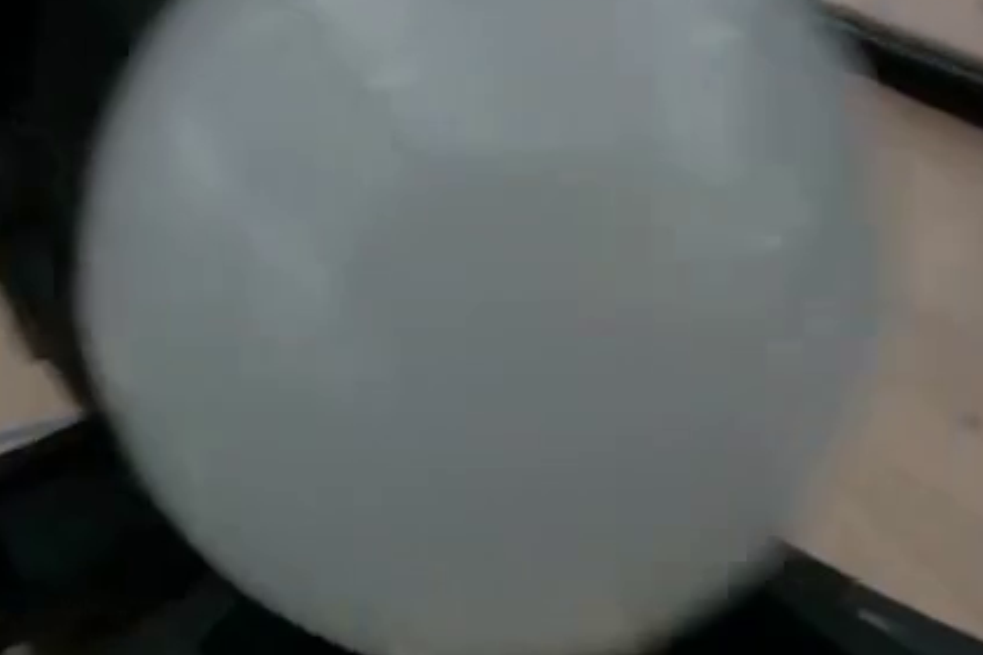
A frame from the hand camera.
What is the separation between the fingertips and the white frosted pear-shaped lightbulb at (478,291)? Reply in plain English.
Straight-line range from the fingertips to the white frosted pear-shaped lightbulb at (478,291): 58 mm.
